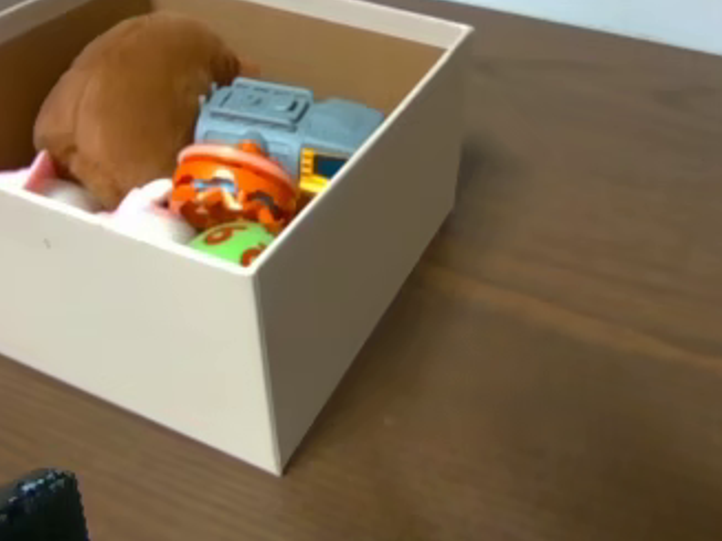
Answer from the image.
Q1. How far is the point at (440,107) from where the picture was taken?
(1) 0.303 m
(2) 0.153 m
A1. (1) 0.303 m

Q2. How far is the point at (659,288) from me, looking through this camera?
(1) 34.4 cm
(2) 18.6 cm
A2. (1) 34.4 cm

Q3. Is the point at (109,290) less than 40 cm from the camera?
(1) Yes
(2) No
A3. (1) Yes

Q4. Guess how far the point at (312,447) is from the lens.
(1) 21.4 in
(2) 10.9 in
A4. (2) 10.9 in

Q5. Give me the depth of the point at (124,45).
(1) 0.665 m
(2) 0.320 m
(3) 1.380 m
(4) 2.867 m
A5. (2) 0.320 m

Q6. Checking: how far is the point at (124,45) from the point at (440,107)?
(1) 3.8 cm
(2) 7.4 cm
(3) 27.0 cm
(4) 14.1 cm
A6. (4) 14.1 cm

